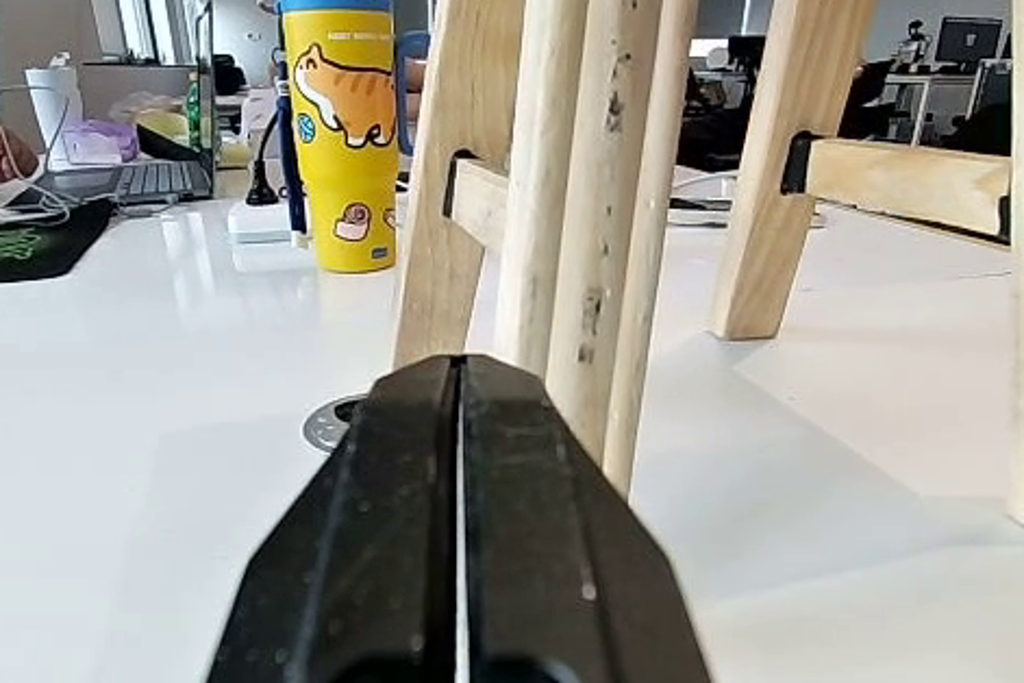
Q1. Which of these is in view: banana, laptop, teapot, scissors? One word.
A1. Laptop

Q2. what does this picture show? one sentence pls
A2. It's a gripper's view of a white office table with a wooden frame, some upright wooden rods and a yellow cartoon tumbler on it.

Q3. Estimate depth: the crossbar at (907, 179).
A3. 24.4 centimeters.

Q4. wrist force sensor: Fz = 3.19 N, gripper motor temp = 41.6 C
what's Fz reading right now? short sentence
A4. Fz is reading 3.19 N.

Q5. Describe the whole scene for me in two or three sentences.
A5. A closed black gripper points out over a glossy white table, with pale wooden legs and rods standing just beyond it. To the left are a yellow tumbler with a cartoon animal on it and an open laptop. The background is an office with desks, a monitor and other clutter.

